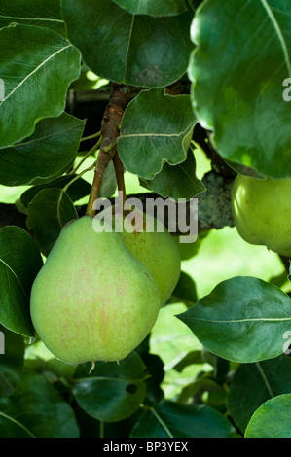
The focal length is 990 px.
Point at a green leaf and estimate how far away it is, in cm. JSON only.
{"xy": [182, 422], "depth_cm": 69.9}
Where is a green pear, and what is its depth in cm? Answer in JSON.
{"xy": [92, 296], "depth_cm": 50.3}
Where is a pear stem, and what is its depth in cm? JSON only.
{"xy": [108, 140], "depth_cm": 55.6}
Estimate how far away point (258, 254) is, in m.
0.921
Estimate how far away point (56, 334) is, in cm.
50.9
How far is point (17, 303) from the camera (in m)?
0.532
